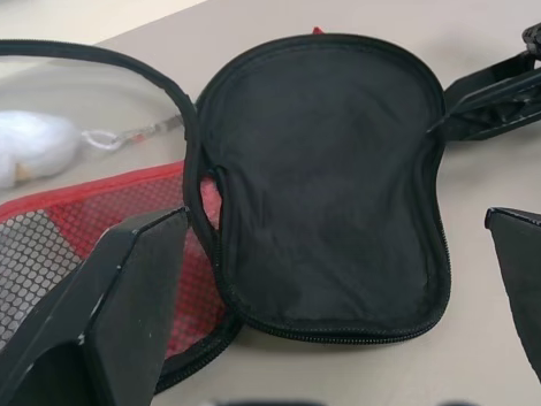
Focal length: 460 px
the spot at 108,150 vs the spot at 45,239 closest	the spot at 45,239
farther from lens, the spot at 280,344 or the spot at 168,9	the spot at 168,9
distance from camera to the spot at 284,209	0.244 m
